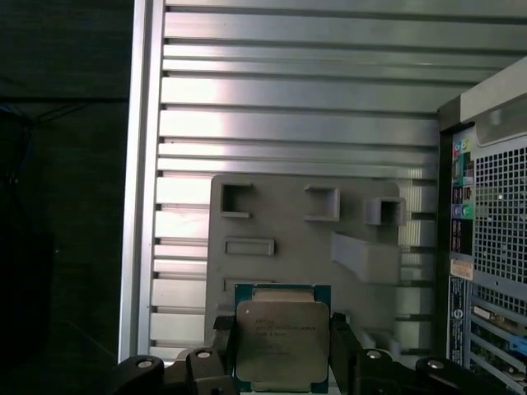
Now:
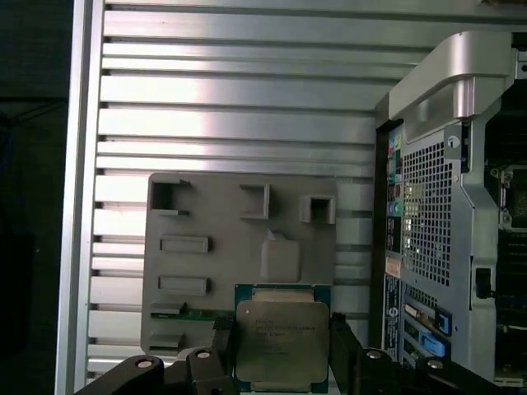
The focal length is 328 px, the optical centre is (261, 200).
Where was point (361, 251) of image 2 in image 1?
[422, 253]
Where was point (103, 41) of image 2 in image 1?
[163, 43]
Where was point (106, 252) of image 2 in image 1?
[167, 254]
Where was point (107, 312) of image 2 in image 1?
[168, 314]
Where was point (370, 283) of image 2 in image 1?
[434, 285]
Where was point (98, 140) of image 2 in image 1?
[159, 142]
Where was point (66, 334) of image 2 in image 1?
[128, 336]
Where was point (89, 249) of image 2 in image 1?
[150, 251]
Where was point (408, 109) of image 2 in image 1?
[485, 112]
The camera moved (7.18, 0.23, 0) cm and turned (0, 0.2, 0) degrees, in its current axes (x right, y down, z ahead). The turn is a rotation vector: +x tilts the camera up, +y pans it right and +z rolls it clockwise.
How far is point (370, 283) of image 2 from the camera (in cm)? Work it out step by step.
Match in image 1: (434, 285)
Lens distortion: small
Corrected for the turn = (434, 285) rotated by (0, -0.2, 0) degrees = (433, 285)
Disparity in x = 433 − 370 = 63 px
Pixels from centre = 433 − 261 = 172 px
Depth = (focal length × move right − pixels from centre × move ahead) ÷ disparity = (328 × 7.18 − 172 × 0) ÷ 63 = (2355.04 − 0) ÷ 63 = 2355.04 ÷ 63 = 37.4 cm
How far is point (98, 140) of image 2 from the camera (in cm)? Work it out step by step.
Match in image 1: (159, 142)
Lens distortion: small
Corrected for the turn = (159, 142) rotated by (0, -0.2, 0) degrees = (158, 142)
Disparity in x = 158 − 98 = 60 px
Pixels from centre = 158 − 261 = -103 px
Depth = (focal length × move right − pixels from centre × move ahead) ÷ disparity = (328 × 7.18 − (-103) × 0) ÷ 60 = (2355.04 − 0) ÷ 60 = 2355.04 ÷ 60 = 39.3 cm
